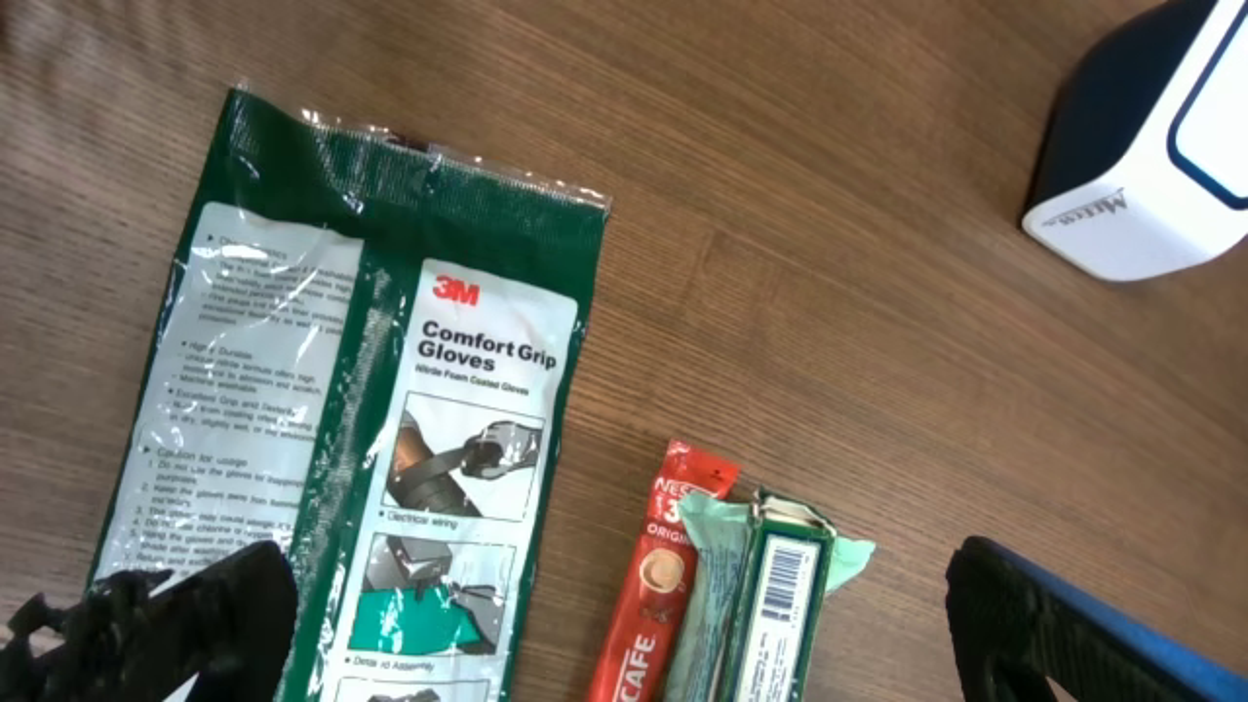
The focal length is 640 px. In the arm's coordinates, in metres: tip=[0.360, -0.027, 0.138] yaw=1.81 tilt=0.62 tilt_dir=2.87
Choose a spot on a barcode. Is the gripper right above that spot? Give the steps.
Barcode: at (775, 609)
Spot straight below the gripper: (493, 475)
Error right in the picture ≈ 0.082 m
Error up in the picture ≈ -0.039 m
Picture right, in the arm's axes = (cos(yaw), sin(yaw)) = (cos(1.81), sin(1.81)) = (-0.237, 0.972)
Picture up, in the arm's axes = (-sin(yaw), cos(yaw)) = (-0.972, -0.237)
Move = error right × picture right + error up × picture up = 0.082 × (-0.237, 0.972) + (-0.039) × (-0.972, -0.237) = (0.018, 0.089) m
Target = tip + move = (0.360, -0.027) + (0.018, 0.089) = (0.378, 0.062) m
Length of the move = √(0.018² + 0.089²) = 0.091 m
Lined up (within 0.02 m)? 0.091 ≥ 0.02, so no
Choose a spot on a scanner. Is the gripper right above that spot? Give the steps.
Scanner: at (1151, 145)
Spot straight below the gripper: (493, 475)
Error right in the picture ≈ 0.279 m
Error up in the picture ≈ 0.143 m
Picture right, in the arm's axes = (cos(yaw), sin(yaw)) = (cos(1.81), sin(1.81)) = (-0.237, 0.972)
Picture up, in the arm's axes = (-sin(yaw), cos(yaw)) = (-0.972, -0.237)
Move = error right × picture right + error up × picture up = 0.279 × (-0.237, 0.972) + 0.143 × (-0.972, -0.237) = (-0.205, 0.237) m
Target = tip + move = (0.360, -0.027) + (-0.205, 0.237) = (0.155, 0.210) m
Length of the move = √((-0.205)² + 0.237²) = 0.313 m
Lined up (within 0.02 m)? 0.313 ≥ 0.02, so no
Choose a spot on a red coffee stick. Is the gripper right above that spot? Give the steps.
Red coffee stick: at (660, 609)
Spot straight below the gripper: (493, 475)
Error right in the picture ≈ 0.067 m
Error up in the picture ≈ -0.055 m
Picture right, in the arm's axes = (cos(yaw), sin(yaw)) = (cos(1.81), sin(1.81)) = (-0.237, 0.972)
Picture up, in the arm's axes = (-sin(yaw), cos(yaw)) = (-0.972, -0.237)
Move = error right × picture right + error up × picture up = 0.067 × (-0.237, 0.972) + (-0.055) × (-0.972, -0.237) = (0.038, 0.078) m
Target = tip + move = (0.360, -0.027) + (0.038, 0.078) = (0.398, 0.051) m
Length of the move = √(0.038² + 0.078²) = 0.087 m
Lined up (within 0.02 m)? 0.087 ≥ 0.02, so no
